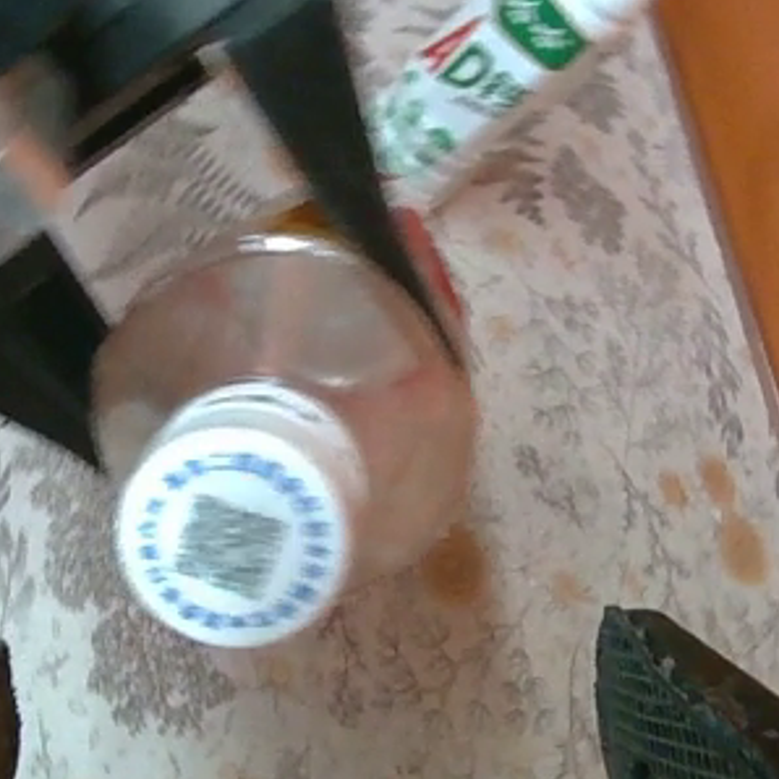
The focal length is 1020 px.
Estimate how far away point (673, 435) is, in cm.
57.7
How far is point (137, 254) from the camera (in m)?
0.454
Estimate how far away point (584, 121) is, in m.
0.655
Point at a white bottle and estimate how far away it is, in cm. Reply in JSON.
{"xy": [529, 37], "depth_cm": 43.3}
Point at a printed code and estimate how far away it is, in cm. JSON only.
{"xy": [226, 547], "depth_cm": 12.4}
